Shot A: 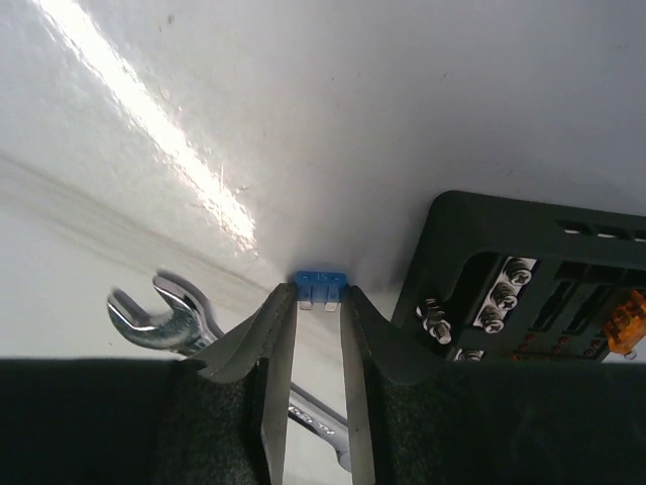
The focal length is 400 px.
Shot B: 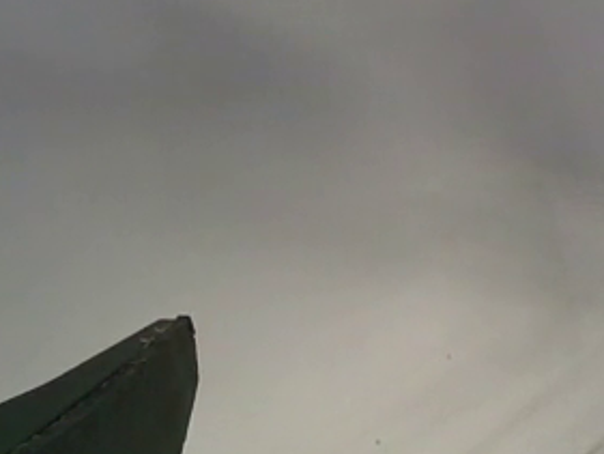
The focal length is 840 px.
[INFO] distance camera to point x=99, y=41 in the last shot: 8 in
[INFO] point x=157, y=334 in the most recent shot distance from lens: 5 in
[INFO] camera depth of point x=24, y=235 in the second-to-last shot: 5 in
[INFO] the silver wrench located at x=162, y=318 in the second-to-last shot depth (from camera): 6 in
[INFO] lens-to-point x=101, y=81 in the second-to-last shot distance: 4 in
